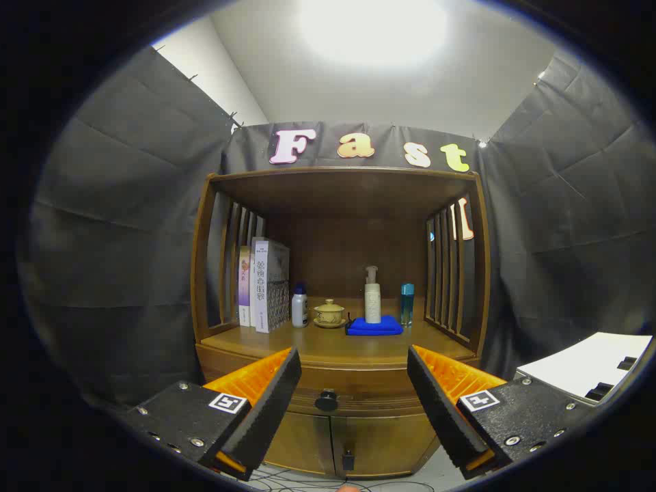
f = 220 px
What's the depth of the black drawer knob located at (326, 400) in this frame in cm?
27.7 cm
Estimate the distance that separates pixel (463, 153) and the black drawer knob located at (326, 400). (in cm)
180.7 cm
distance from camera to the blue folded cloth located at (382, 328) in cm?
48.7 cm
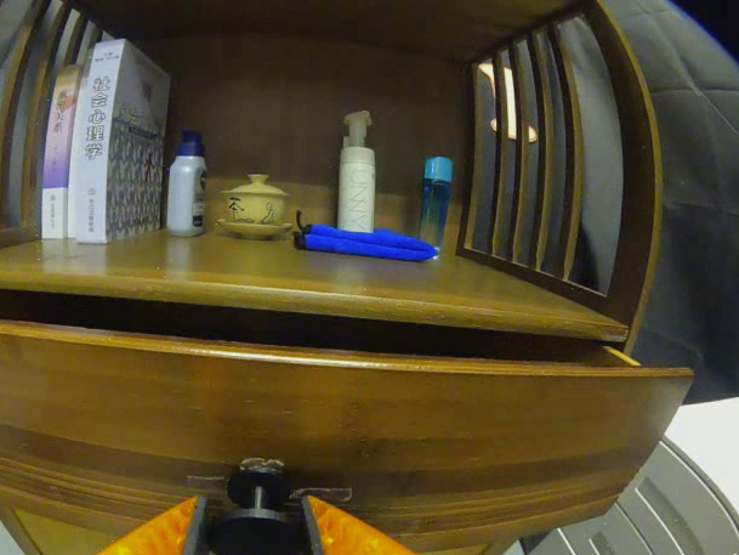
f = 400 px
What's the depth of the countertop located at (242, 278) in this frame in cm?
22.4 cm
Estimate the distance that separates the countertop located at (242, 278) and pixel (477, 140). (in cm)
46.4 cm
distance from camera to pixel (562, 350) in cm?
27.4 cm
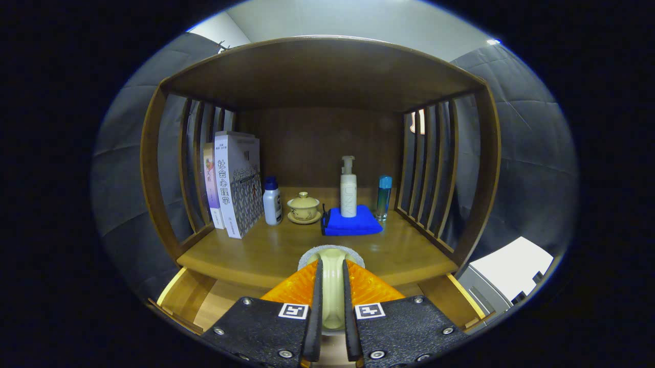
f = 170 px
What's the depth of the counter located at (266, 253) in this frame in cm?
27.7 cm
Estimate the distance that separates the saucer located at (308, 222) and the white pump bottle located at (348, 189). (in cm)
13.7 cm
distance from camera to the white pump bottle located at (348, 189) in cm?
42.0 cm
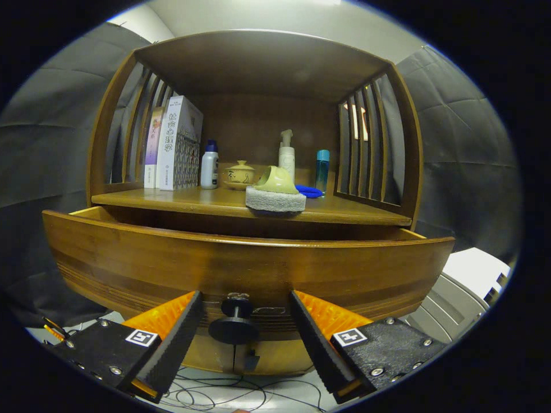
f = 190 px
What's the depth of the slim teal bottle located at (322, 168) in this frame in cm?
48.1 cm
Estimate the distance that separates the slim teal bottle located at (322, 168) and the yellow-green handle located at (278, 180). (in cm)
29.3 cm
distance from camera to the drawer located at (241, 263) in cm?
13.3 cm
